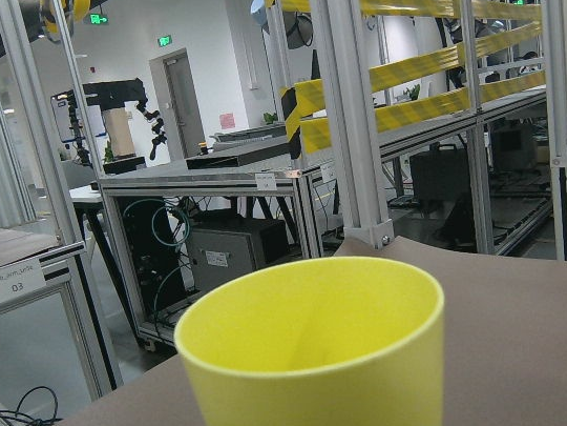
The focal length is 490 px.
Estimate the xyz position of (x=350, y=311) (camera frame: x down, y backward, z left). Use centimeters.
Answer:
(3.5, -17.3, -2.4)

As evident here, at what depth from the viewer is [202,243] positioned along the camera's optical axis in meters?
2.11

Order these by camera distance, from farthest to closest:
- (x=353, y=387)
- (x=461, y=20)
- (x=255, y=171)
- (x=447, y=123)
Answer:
1. (x=461, y=20)
2. (x=447, y=123)
3. (x=255, y=171)
4. (x=353, y=387)

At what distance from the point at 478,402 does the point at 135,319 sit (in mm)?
2163

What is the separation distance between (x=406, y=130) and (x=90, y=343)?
1.21 meters

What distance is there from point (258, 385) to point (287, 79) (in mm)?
1223

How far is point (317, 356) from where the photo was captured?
17.6 cm

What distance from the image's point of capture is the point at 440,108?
193.3 cm

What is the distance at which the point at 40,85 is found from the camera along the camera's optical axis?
0.84m

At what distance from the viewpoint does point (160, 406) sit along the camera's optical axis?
266 millimetres

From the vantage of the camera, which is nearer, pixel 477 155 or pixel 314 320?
pixel 314 320

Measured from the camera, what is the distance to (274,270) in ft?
0.56

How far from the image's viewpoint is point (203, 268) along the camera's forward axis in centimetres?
216.5

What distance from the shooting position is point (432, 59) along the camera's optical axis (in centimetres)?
185.8

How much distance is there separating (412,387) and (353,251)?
0.30 m

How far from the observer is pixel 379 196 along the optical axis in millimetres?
417

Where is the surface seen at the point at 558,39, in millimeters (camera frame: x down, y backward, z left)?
(-298, -818, -472)

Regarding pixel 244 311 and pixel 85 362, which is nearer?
pixel 244 311

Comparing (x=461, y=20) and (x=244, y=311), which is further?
(x=461, y=20)

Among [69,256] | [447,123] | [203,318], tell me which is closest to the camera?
[203,318]

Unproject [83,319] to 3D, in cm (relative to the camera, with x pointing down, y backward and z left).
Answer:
(18.6, -86.8, 35.0)

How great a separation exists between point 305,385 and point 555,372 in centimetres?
18.0

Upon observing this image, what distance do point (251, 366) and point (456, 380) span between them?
12.7cm
